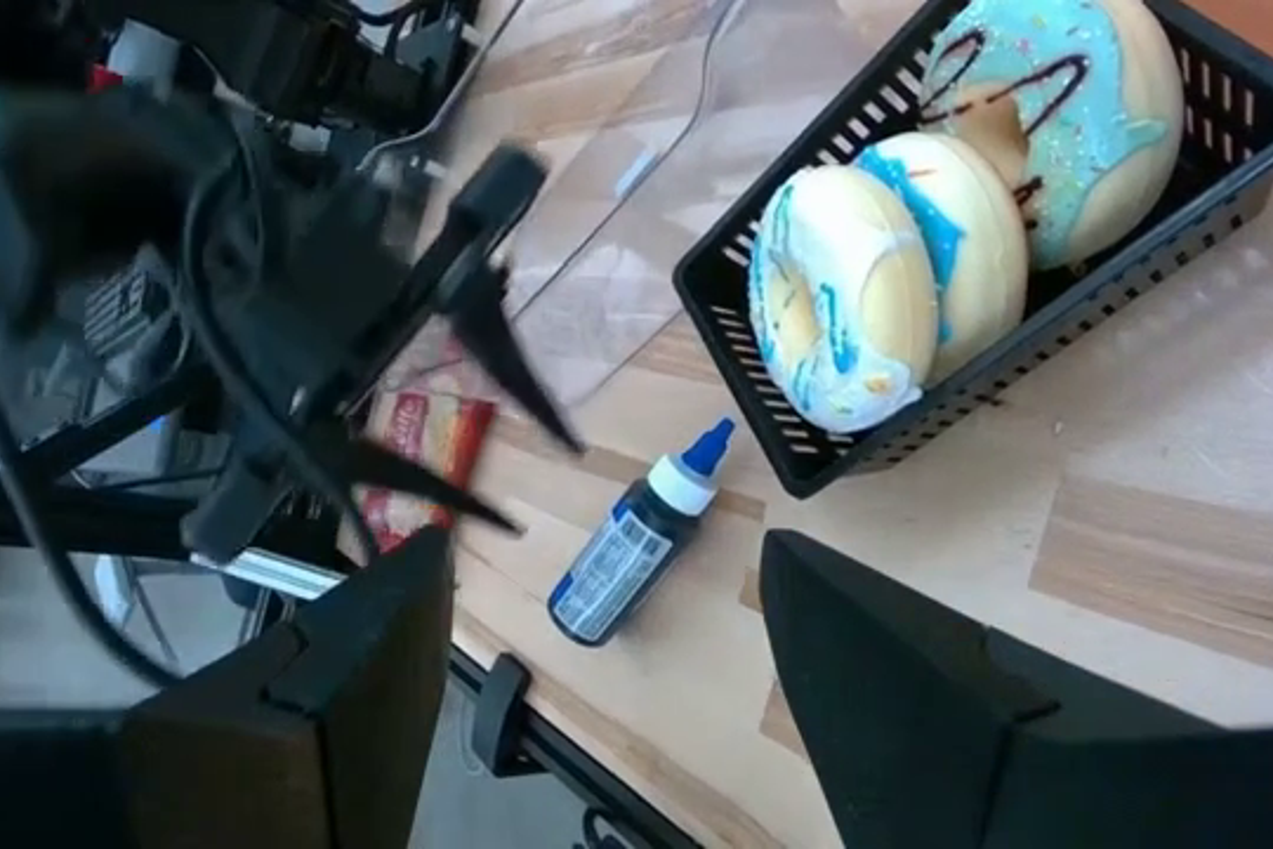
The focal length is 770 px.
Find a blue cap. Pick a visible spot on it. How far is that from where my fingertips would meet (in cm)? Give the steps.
Where the fingertips would meet: pixel (613, 559), depth ~ 10.9 cm
Blue cap: pixel (708, 449), depth ~ 33.0 cm
Forward = object depth - fingertip depth = 33.0 - 10.9 = 22.1 cm
Right of the fingertips ~ 6.2 cm
Down from the fingertips ~ -1.0 cm
Total distance = sqrt(forward**2 + right**2 + down**2) = sqrt(22.1**2 + 6.2**2 + (-1.0)**2) = 23.0 cm
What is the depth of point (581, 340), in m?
0.435
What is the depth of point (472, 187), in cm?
26.9
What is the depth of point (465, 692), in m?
0.454
